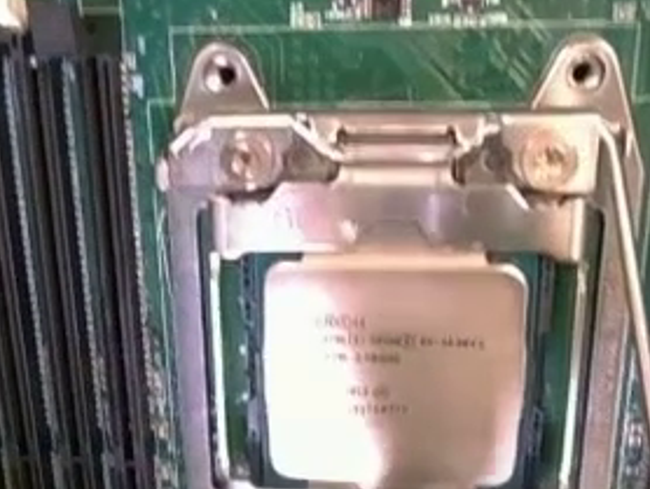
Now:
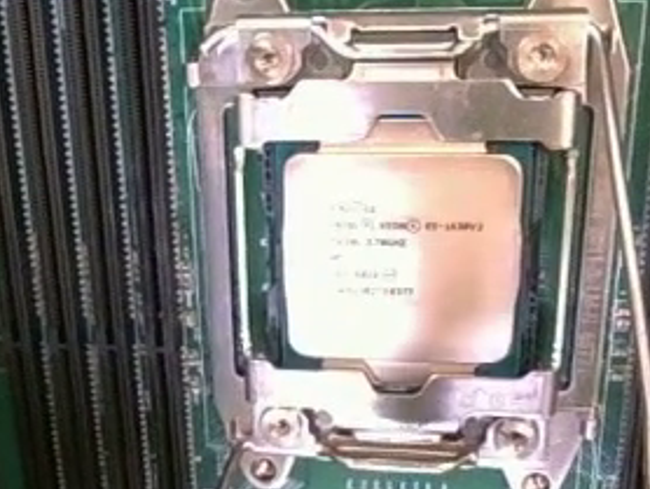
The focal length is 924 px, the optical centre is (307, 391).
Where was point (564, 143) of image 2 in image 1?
[573, 255]
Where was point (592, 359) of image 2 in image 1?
[602, 476]
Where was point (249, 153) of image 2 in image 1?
[225, 261]
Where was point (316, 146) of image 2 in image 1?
[300, 256]
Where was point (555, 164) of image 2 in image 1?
[562, 276]
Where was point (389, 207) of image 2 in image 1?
[380, 321]
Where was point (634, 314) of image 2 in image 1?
[648, 429]
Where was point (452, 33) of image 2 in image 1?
[450, 136]
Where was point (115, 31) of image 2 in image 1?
[76, 125]
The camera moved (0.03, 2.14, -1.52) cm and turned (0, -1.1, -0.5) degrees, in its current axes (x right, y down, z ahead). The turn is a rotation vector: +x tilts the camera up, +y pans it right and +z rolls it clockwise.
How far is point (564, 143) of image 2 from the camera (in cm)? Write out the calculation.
Same point in image 1: (573, 255)
Lens distortion: small
With the camera's turn undone = (573, 255) rotated by (0, 1.1, 0.5) degrees = (594, 257)
Parallax in y = 257 − 143 = 114 px
Pixels from centre = 257 − 391 = -134 px
Depth = (focal length × move down − pixels from centre × move ahead) / parallax = (924 × 2.14 − (-134) × (-1.52)) / 114 = (1977.36 − 203.68) / 114 = 1773.68 / 114 = 15.6 cm
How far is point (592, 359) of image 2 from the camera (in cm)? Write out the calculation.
Same point in image 1: (602, 476)
Lens distortion: small
With the camera's turn undone = (602, 476) rotated by (0, 1.1, 0.5) degrees = (621, 479)
Parallax in y = 479 − 359 = 120 px
Pixels from centre = 479 − 391 = 88 px
Depth = (focal length × move down − pixels from centre × move ahead) / parallax = (924 × 2.14 − 88 × (-1.52)) / 120 = (1977.36 − (-133.76)) / 120 = 2111.12 / 120 = 17.6 cm
